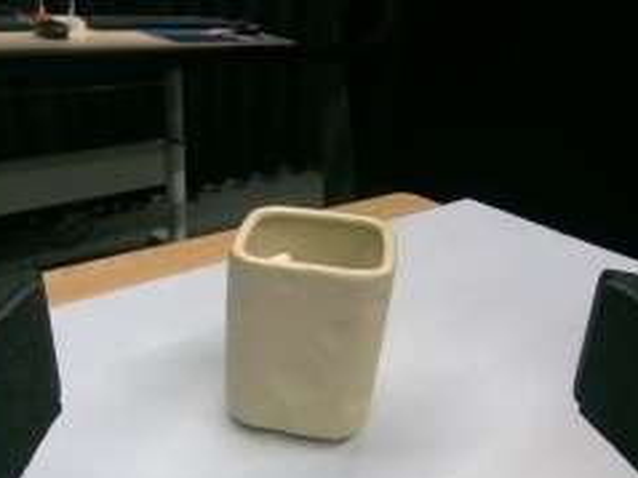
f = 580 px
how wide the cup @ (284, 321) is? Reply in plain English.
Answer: Probably around 7.7cm.
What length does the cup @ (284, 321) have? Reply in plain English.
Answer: Around 12.6cm, longest side.
